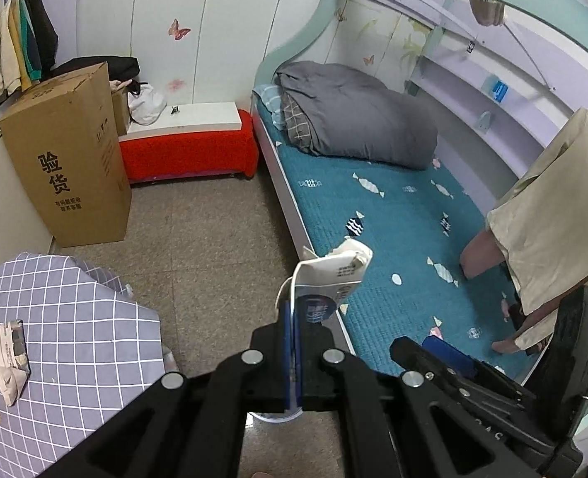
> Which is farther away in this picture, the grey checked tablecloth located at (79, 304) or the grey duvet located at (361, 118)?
The grey duvet.
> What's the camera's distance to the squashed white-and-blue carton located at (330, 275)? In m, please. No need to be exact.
0.13 meters.
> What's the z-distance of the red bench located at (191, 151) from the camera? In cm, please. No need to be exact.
122 centimeters.
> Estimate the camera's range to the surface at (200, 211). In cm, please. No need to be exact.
132 centimeters.
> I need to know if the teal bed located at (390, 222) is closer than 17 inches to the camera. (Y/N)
N.
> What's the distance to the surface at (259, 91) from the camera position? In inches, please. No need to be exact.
52 inches.
